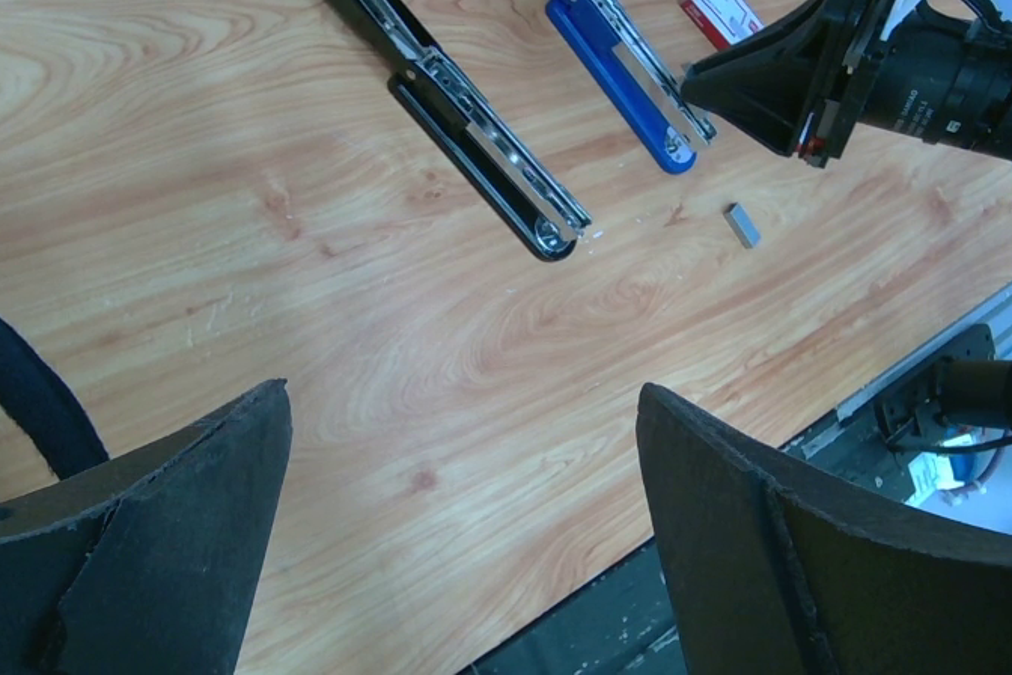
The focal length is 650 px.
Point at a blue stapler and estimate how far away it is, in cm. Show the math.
Pixel: (591, 20)
Edges: (590, 71), (639, 34)
Size in pixels = √((639 - 590)² + (71 - 34)²) = 61 px
True size ≈ 3.8 cm
Depth = focal length · true size / size in pixels = 650 · 3.8 / 61 = 40.5 cm
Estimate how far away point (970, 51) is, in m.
0.300
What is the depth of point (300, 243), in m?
0.348
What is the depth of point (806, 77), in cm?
34.0
